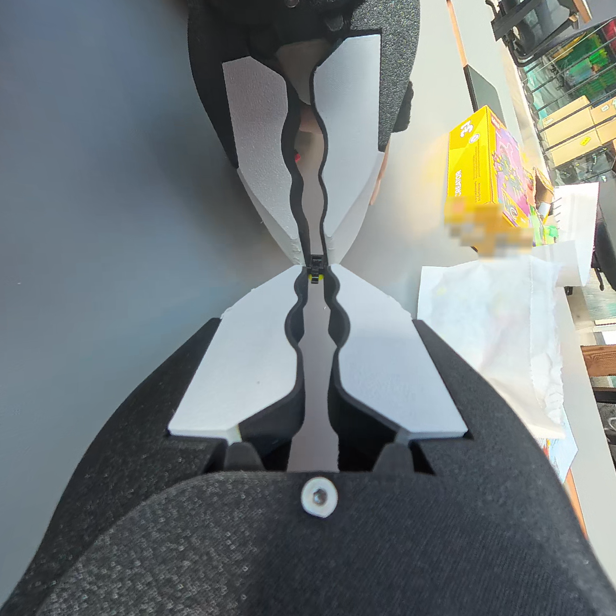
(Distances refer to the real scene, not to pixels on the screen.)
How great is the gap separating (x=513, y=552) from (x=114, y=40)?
24.0 centimetres

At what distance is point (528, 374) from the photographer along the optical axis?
167mm

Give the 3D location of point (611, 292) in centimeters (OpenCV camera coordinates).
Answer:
(381.3, -21.9, 359.6)

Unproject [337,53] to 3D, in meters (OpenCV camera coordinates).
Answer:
(0.011, -0.099, 0.108)

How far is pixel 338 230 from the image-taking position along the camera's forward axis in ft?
0.426

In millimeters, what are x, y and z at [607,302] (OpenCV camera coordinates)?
(3560, -89, 3407)

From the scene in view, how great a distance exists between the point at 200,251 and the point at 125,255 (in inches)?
1.30

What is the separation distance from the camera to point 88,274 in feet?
0.418

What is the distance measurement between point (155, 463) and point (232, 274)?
11.4cm

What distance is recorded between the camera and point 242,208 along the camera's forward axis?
0.172 metres

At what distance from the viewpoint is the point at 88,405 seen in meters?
0.121

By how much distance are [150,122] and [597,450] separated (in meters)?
0.613

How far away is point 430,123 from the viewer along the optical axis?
320 mm

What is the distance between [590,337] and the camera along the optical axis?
2.770 metres

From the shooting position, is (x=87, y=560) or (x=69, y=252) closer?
(x=87, y=560)

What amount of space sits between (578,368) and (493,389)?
506 mm

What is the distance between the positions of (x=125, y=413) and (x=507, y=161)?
15.19 inches

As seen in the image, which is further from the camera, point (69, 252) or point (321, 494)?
point (69, 252)

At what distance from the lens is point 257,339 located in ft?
0.287

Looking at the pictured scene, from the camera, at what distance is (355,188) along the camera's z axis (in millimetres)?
122
